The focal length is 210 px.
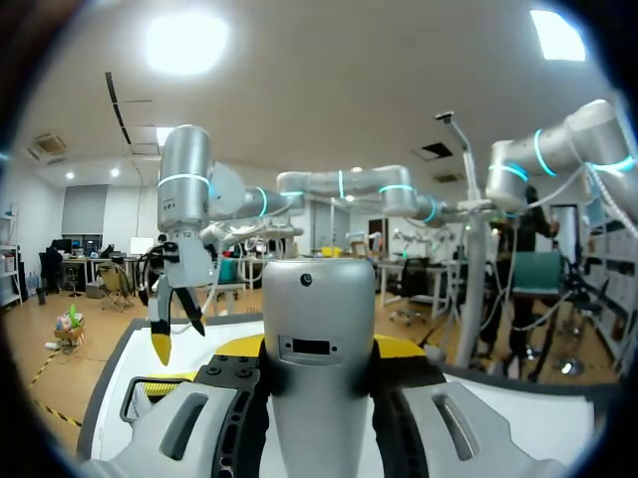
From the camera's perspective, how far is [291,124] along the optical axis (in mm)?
2476

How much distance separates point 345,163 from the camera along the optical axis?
12.280 feet

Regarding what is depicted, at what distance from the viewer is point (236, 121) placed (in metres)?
2.259

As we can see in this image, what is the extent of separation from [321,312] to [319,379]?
3.0 centimetres

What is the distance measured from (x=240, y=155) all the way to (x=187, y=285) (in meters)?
3.680

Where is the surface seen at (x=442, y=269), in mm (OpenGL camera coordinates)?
(1678, -325, -2669)

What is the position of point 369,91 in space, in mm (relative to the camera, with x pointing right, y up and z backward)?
(470, 1622, -1727)

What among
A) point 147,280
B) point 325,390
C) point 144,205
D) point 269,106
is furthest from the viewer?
point 144,205

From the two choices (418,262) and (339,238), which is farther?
(339,238)

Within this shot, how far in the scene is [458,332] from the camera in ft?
6.711

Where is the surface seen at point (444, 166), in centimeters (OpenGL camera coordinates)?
(229.8, 153.3, -337.7)

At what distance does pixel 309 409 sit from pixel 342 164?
13.319ft

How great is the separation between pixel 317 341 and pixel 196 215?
0.295 metres

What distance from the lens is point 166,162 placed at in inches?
10.19

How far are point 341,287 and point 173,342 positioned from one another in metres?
0.555

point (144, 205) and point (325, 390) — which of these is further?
point (144, 205)

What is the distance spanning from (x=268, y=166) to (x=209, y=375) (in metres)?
4.261

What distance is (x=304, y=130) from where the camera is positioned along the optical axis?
8.650ft

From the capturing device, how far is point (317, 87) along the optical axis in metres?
1.712

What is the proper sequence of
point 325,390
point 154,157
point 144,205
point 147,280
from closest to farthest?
point 325,390 → point 147,280 → point 154,157 → point 144,205

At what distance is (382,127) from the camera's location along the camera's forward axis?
8.026 feet

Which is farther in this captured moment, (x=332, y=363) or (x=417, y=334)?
(x=417, y=334)

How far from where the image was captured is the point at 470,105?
152.6 cm
